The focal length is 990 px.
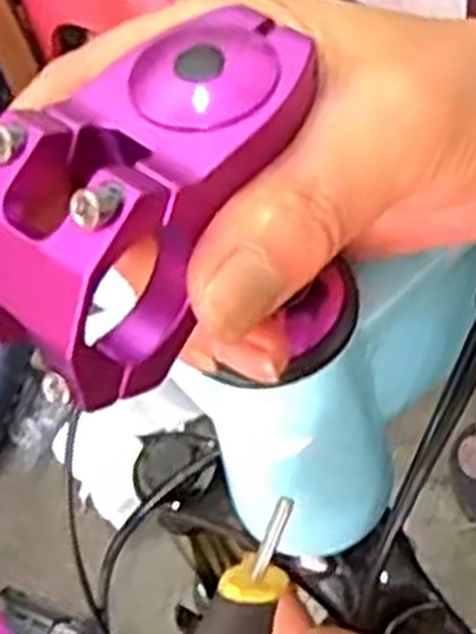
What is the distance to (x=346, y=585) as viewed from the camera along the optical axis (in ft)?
1.193

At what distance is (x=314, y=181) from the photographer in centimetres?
20.1

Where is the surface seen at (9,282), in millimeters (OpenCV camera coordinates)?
(-44, -7, 197)

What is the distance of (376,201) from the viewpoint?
0.675 ft

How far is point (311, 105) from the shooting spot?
21.3cm

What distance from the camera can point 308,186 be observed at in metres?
0.200

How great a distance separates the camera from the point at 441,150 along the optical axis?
217 millimetres

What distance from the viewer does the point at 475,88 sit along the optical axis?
0.223 meters

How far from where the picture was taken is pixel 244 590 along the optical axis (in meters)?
0.260

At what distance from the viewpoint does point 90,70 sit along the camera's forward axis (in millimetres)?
217
